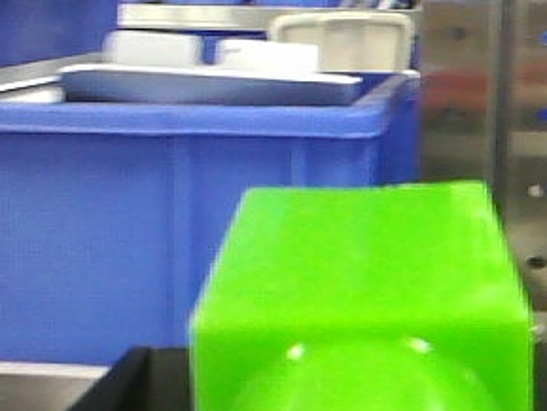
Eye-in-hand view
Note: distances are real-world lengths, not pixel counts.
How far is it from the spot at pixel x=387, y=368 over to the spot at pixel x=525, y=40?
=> They're about 498 millimetres apart.
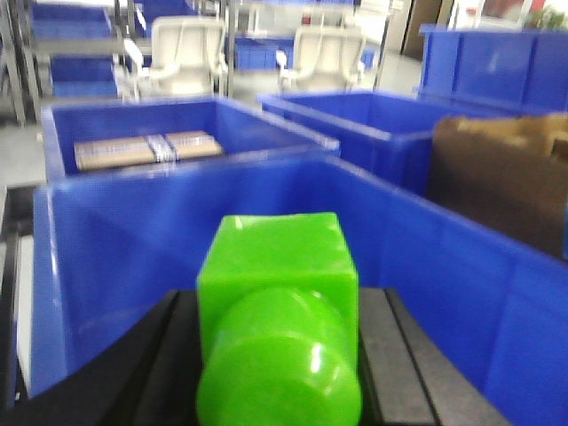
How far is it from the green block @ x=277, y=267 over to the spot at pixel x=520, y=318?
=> They're about 306 millimetres apart.
